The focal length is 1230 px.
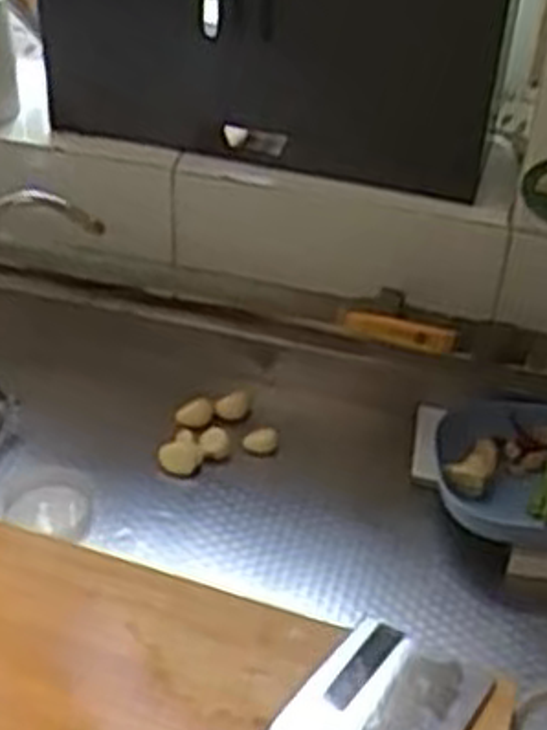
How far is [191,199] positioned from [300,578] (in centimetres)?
30.4

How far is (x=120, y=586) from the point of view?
32.34 inches

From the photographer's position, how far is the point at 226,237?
0.967m

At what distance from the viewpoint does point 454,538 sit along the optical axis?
2.944ft

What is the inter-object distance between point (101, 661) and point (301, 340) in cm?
32.6

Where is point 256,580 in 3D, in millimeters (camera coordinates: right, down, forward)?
(-13, 158, 900)

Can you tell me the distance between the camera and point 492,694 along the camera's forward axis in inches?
29.86

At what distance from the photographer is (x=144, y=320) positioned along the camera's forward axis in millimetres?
1030

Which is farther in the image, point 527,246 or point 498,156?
point 498,156

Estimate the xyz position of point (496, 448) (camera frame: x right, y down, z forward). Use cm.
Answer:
(16.5, 6.3, 92.8)

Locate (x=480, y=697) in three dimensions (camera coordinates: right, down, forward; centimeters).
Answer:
(12.8, 20.7, 76.9)

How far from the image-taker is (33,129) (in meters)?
1.014

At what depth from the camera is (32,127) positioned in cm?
101.4

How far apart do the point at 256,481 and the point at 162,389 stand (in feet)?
0.483

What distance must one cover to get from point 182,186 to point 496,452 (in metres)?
0.313

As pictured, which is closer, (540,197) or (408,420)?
(540,197)

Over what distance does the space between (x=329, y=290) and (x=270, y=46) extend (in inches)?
7.44

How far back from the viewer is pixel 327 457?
3.335 feet

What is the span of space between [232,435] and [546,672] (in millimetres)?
296

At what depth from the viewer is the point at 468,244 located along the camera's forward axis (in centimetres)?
91.3

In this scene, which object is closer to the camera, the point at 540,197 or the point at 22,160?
the point at 540,197
